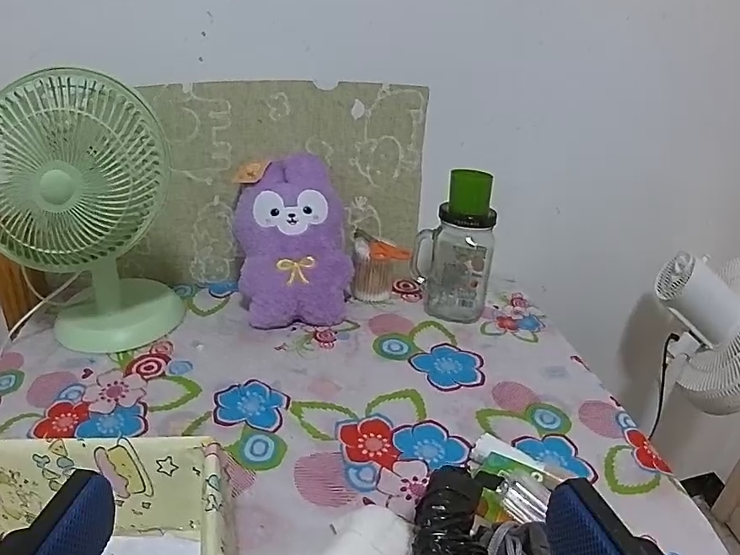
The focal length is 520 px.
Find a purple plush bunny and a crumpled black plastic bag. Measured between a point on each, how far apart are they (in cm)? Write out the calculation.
Purple plush bunny: at (293, 250), depth ≈ 60.7 cm
Crumpled black plastic bag: at (445, 533), depth ≈ 30.3 cm
Difference in the image plane ≈ 24.7 cm
Depth difference = 60.7 − 30.3 = 30.4 cm
Total distance = √(difference in the image plane² + depth difference²) = √(24.7² + 30.4²) = 39.2 cm
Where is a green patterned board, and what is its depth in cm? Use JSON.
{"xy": [306, 141], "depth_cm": 66.5}
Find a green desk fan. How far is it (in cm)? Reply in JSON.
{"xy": [70, 200], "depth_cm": 43.8}
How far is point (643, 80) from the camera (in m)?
0.649
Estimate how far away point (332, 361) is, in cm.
56.7
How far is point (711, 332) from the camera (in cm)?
67.1
